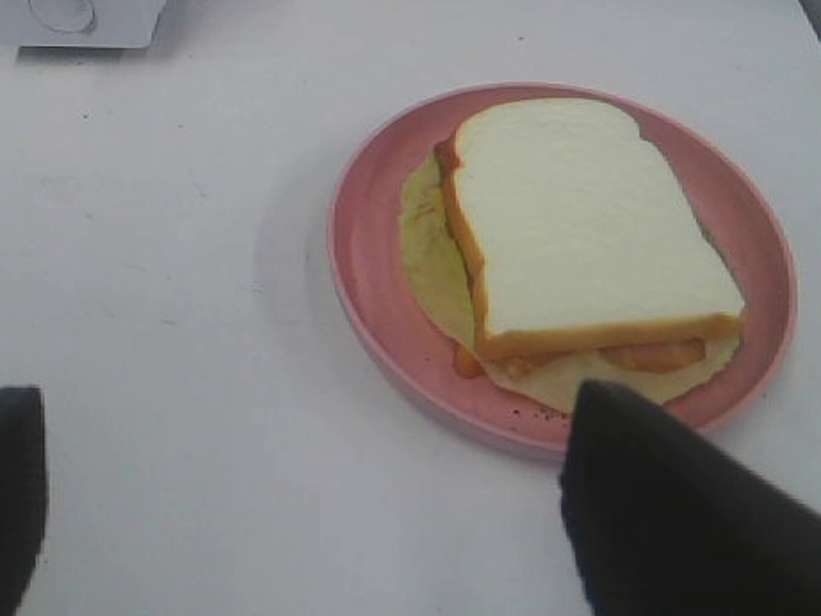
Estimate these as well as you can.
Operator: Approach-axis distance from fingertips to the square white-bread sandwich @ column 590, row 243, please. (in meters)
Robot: Approximately 0.250 meters.
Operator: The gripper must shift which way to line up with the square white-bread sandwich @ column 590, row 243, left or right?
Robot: Right.
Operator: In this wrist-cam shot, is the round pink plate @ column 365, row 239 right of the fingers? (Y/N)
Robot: Y.
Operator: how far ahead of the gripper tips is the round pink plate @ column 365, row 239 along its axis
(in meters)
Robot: Approximately 0.300 meters.
